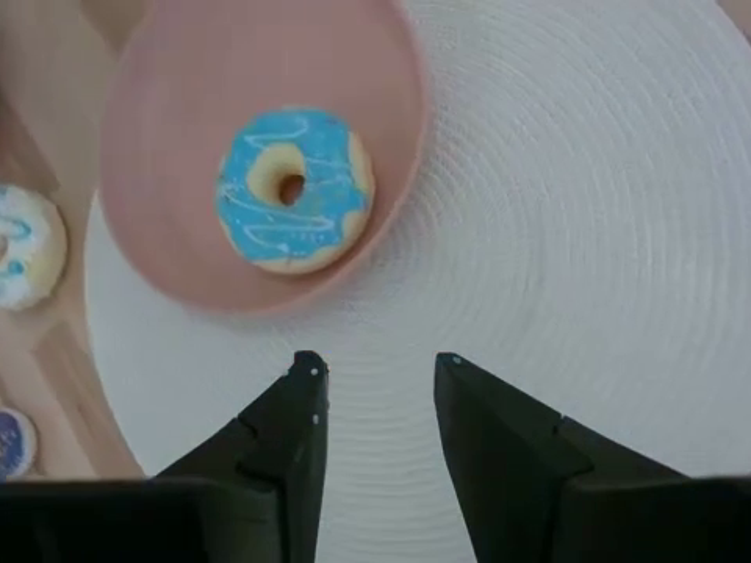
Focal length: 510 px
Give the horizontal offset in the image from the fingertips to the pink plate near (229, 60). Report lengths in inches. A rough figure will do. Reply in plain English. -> In the left-right direction, the pink plate near (229, 60) is displaced from the claw by 3 inches to the left.
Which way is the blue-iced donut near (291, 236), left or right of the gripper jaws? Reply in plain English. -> To line up with the blue-iced donut near (291, 236), the gripper must shift left.
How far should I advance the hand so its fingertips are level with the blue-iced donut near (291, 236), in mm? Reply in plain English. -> For the fingertips to be even with the blue-iced donut near (291, 236), the arm must advance 136 millimetres.
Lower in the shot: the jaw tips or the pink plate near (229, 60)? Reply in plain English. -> In the shot, the jaw tips appear lower than the pink plate near (229, 60).
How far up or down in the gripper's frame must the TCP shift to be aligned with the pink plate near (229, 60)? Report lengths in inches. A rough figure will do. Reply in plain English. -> In the end effector's frame, the vertical correction needed to align with the pink plate near (229, 60) is 3 inches up.
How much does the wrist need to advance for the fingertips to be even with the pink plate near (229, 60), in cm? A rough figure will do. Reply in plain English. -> Measured along the approach axis, the fingertips are short of the pink plate near (229, 60) by 22 centimetres.
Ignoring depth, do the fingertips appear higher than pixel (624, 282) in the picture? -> No.
